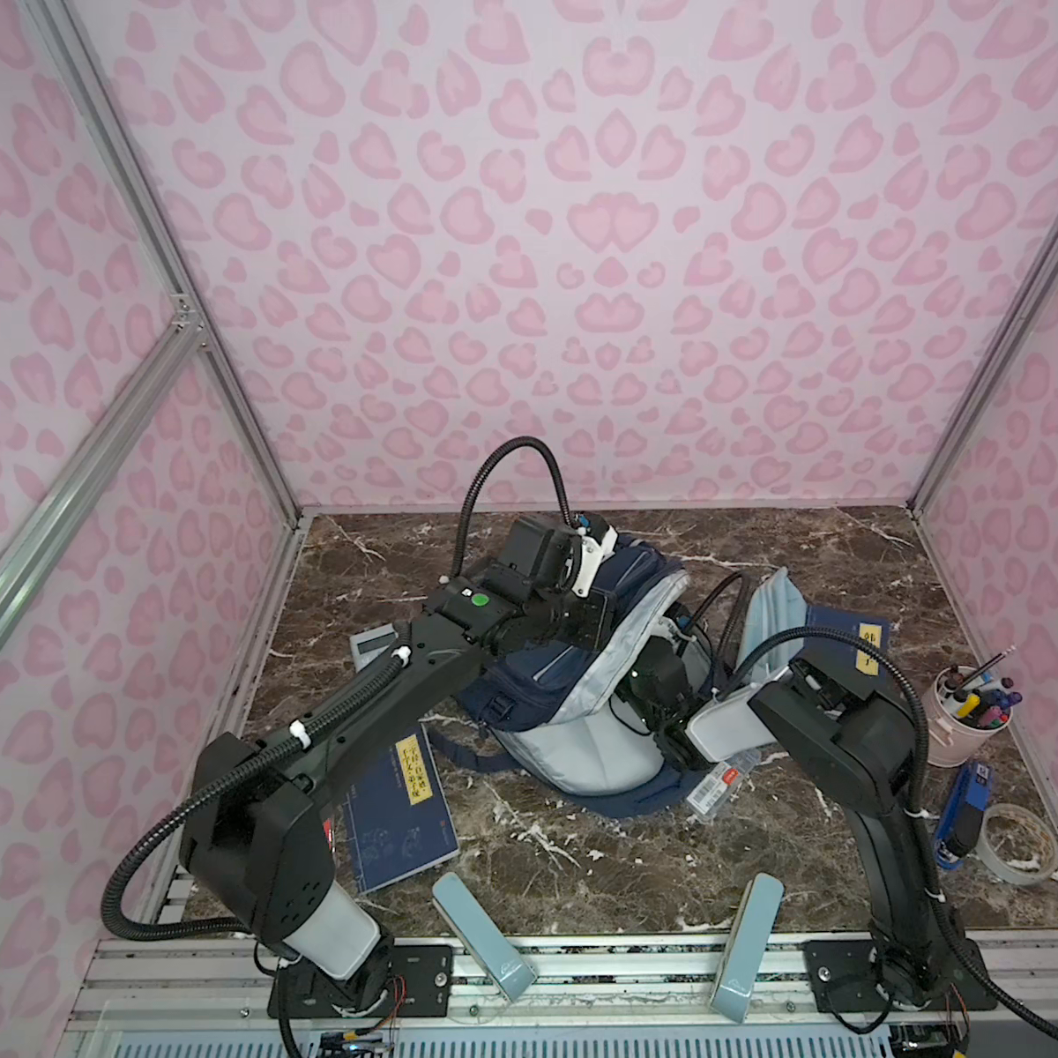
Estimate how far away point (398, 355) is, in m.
1.032
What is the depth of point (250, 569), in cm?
115.9
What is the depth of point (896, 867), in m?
0.597
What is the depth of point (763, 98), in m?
0.786
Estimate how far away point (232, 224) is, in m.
0.876
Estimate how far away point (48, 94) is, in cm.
71.0
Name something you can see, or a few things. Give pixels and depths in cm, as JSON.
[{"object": "roll of clear tape", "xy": [1019, 845], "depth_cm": 84.4}, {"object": "aluminium base rail", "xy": [630, 976], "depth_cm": 76.5}]
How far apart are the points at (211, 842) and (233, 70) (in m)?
0.824
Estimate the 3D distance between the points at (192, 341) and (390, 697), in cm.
69.1
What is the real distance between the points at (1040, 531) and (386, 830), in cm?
101.7
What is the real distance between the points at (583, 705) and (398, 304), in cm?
64.1
